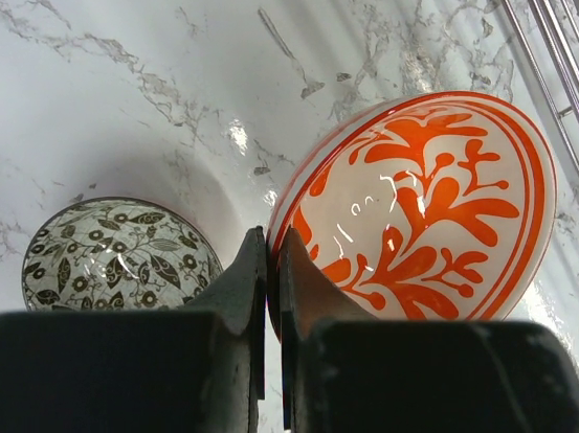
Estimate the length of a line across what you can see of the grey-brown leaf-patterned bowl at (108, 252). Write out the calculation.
Real size ~ 10.4 cm
Edge pixels: (26, 254), (213, 252)
Size in the image = sqrt((213 - 26)**2 + (254 - 252)**2) = 187 px
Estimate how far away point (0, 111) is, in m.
0.261
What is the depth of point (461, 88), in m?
0.259
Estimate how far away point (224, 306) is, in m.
0.079
